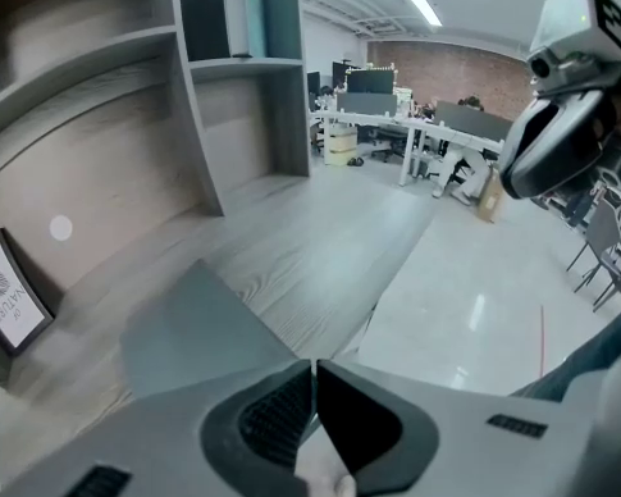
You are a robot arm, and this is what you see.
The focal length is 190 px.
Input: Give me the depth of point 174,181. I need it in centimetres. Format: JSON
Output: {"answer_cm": 37.5}
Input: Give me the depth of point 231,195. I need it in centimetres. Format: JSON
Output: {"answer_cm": 45.5}
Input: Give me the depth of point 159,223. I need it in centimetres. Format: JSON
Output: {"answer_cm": 38.2}
